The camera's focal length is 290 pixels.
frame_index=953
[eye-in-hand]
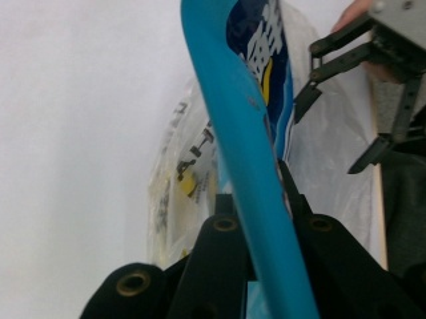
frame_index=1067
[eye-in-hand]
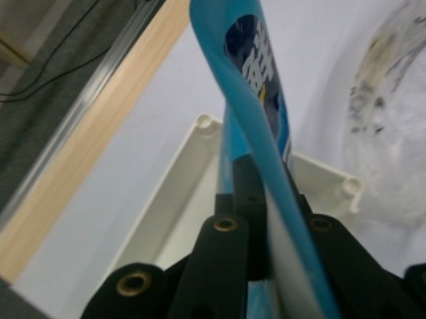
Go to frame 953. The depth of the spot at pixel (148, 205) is 30.7 cm.
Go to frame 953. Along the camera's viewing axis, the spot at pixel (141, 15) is 36.2 cm out.
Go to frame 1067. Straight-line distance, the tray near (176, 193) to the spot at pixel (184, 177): 2.1 cm.
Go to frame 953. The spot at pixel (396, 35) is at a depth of 18.8 cm.
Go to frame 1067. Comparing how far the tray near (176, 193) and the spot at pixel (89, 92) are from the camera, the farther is the spot at pixel (89, 92).
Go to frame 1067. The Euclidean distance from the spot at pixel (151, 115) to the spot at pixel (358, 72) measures 29.3 cm.
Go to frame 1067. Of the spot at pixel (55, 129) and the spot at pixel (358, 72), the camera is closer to the spot at pixel (358, 72).
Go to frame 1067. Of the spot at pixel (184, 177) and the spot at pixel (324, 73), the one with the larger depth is the spot at pixel (324, 73).
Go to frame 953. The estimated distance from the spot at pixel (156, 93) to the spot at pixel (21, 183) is 17.2 cm.
